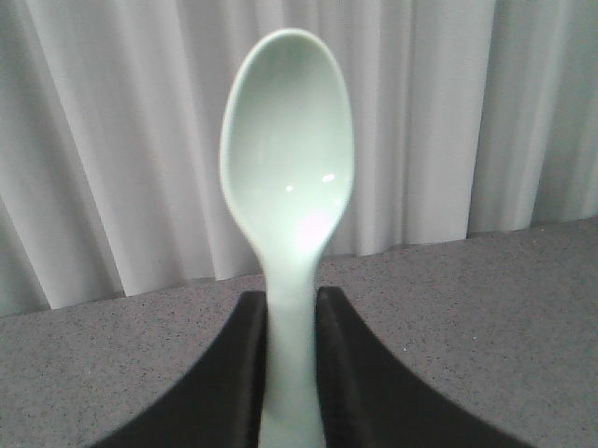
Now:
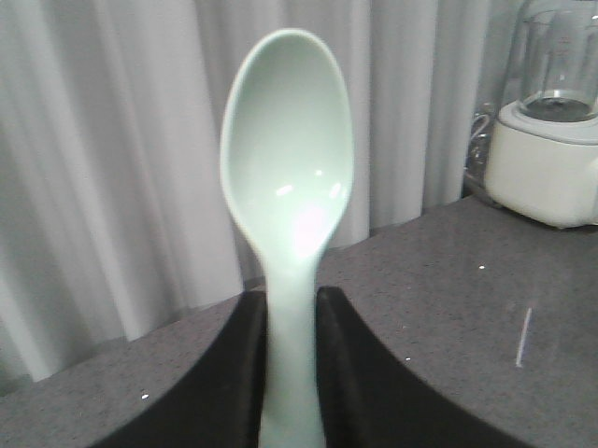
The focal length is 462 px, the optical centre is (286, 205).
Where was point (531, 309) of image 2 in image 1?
out of view
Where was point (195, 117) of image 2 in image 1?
[471, 51]
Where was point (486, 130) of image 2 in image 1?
out of view
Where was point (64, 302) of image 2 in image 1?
hidden
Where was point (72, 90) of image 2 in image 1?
[380, 13]
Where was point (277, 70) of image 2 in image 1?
moved
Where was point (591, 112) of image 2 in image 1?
out of view
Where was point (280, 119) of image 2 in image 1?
moved
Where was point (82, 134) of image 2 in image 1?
[375, 55]
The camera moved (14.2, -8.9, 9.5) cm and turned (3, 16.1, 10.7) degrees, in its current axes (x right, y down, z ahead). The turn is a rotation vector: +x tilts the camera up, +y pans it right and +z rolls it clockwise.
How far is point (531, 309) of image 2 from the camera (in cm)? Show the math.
In image 1: out of view, so can't triangulate
Depth by eye ≈ 66.6 cm
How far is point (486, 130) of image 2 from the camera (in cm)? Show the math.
In image 1: out of view, so can't triangulate
Depth by eye ≈ 86.3 cm
